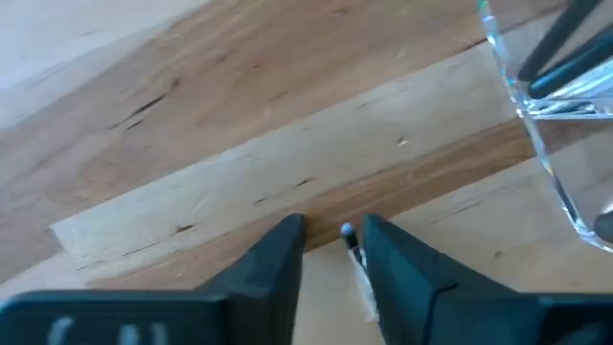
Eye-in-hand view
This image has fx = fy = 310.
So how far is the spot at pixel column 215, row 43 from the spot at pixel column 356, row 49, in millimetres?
Straight line: 36 millimetres.
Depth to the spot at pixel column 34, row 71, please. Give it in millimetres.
Around 81 millimetres.
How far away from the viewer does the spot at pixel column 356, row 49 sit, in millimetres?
Roughly 79 millimetres.
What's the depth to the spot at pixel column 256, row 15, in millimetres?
Its depth is about 78 millimetres.
